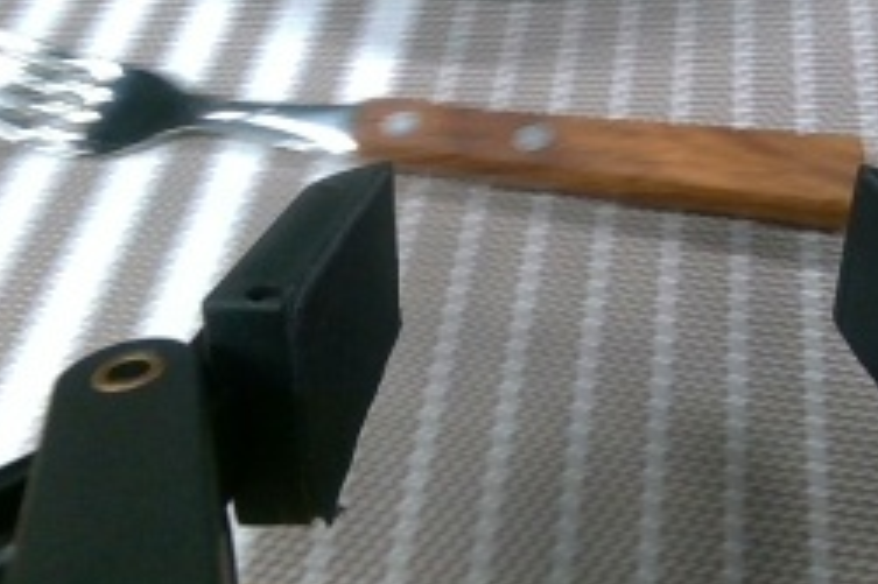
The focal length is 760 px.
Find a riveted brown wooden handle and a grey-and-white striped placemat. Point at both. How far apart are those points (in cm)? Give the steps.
Riveted brown wooden handle: at (771, 176), depth ≈ 13.4 cm
Grey-and-white striped placemat: at (634, 445), depth ≈ 12.5 cm
Gap across the image ≈ 5.1 cm
Depth gap = 13.4 - 12.5 = 0.9 cm
Distance = √(gap across the image² + depth gap²) = √(5.1² + 0.9²) = 5.2 cm
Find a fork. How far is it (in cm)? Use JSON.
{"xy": [75, 106], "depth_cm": 17.3}
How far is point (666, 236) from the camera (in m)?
0.144
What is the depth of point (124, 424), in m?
0.060
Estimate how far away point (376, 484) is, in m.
0.125
